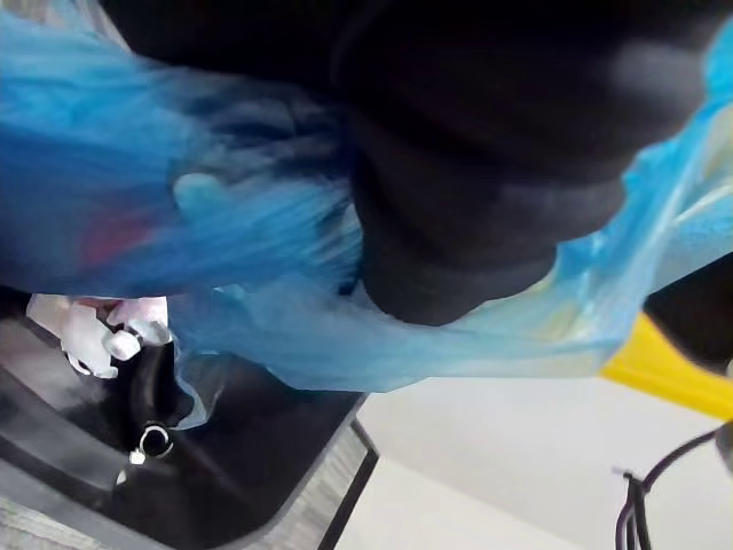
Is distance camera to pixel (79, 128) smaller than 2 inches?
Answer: No.
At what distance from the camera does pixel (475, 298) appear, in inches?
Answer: 3.5 inches.
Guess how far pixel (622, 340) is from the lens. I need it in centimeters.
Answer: 10.0 centimeters.
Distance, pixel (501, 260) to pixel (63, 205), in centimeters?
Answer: 11.7 centimeters.
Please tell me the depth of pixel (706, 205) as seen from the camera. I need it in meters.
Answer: 0.082 meters.
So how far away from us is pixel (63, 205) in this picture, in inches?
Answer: 3.8 inches.
